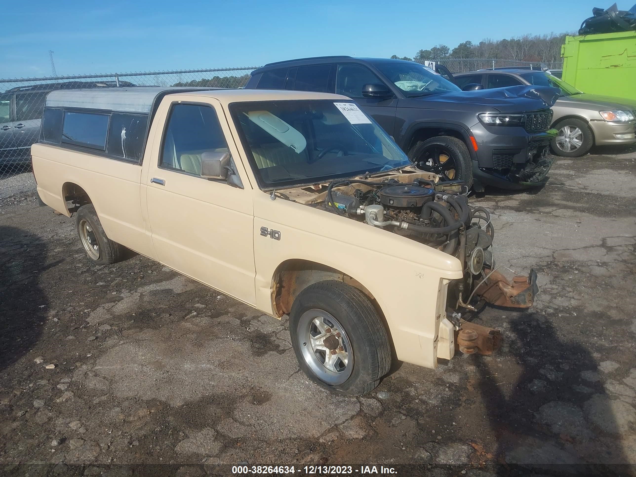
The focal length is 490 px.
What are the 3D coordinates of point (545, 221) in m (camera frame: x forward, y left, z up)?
(6.47, -3.01, 0.22)

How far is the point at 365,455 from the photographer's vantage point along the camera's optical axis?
8.78 ft

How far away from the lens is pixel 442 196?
3303 millimetres

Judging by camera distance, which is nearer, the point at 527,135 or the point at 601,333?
the point at 601,333

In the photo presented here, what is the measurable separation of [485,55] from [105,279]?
1665 inches

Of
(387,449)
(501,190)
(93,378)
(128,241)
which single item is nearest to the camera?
(387,449)

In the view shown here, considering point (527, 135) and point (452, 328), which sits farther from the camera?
point (527, 135)

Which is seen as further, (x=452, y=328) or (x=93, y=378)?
(x=93, y=378)

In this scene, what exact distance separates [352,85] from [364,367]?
5688 mm

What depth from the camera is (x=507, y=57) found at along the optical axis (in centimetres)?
3884

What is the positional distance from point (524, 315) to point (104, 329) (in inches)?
142

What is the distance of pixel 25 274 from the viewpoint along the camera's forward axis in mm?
5504

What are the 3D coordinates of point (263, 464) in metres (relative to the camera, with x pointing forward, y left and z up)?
(2.67, 0.30, -1.23)

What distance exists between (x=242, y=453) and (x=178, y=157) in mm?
2438

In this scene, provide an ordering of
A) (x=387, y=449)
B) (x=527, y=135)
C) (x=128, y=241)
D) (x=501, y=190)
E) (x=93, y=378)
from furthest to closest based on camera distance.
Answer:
(x=501, y=190) > (x=527, y=135) > (x=128, y=241) > (x=93, y=378) > (x=387, y=449)

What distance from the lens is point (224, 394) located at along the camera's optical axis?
10.8ft

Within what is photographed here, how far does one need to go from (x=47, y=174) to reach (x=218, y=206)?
3155 millimetres

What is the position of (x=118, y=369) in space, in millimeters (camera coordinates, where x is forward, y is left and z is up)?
(3623, 1476, -975)

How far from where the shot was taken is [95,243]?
5621 mm

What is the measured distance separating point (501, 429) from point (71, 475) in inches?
94.8

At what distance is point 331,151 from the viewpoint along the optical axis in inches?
157

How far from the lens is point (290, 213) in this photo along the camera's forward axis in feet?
10.4

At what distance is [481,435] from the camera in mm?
2793
